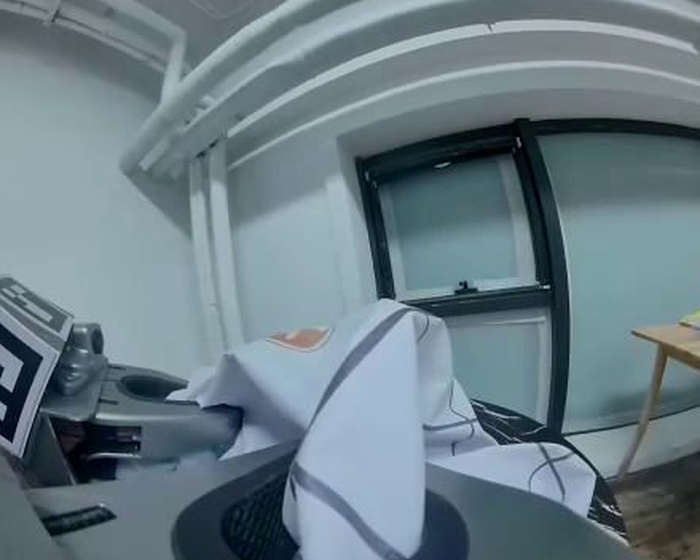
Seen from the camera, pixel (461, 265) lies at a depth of 120.4 centimetres.
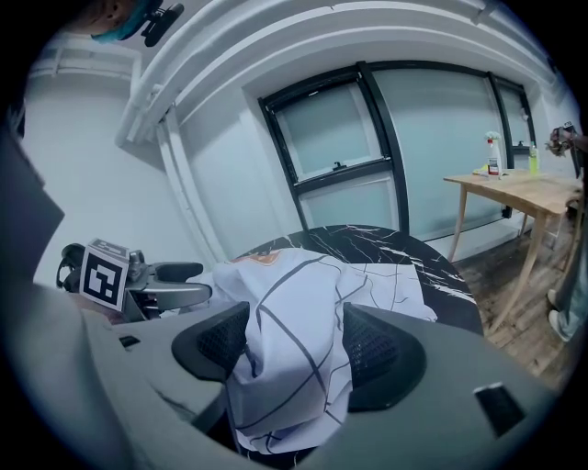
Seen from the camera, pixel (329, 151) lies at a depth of 103.0 centimetres.
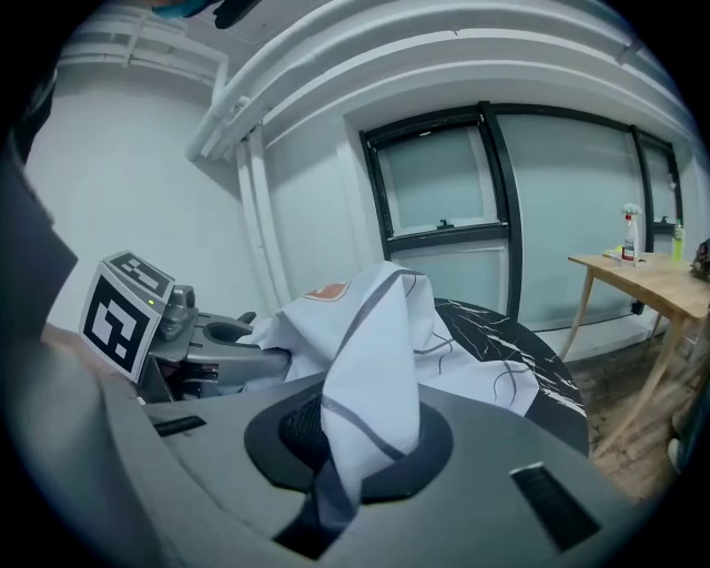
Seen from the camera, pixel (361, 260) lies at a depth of 101.0 centimetres.
